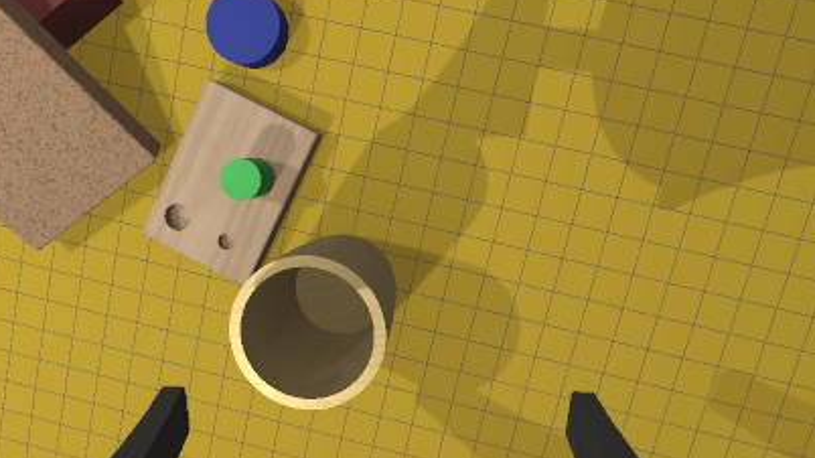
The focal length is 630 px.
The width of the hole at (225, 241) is 0.006 metres.
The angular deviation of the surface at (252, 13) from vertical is 90°.
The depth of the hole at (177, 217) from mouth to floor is 0.006 metres.
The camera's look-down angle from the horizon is 82°.
